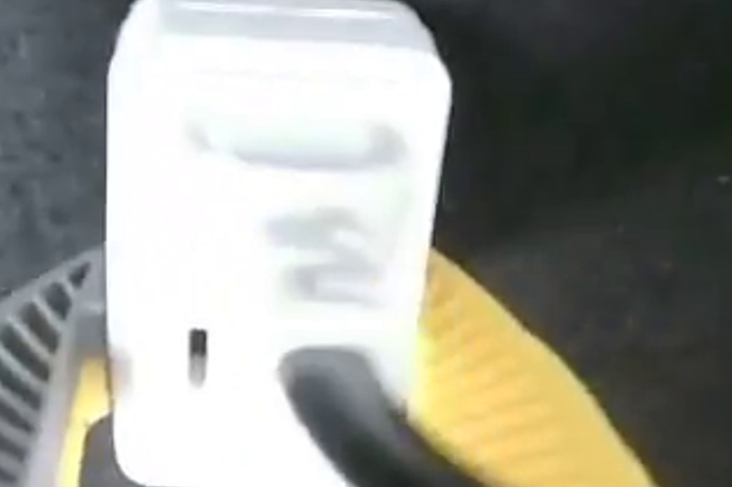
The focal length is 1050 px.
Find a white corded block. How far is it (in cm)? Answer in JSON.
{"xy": [272, 119], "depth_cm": 9.1}
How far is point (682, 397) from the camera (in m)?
0.138
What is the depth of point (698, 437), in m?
0.142
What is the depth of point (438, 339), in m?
0.109
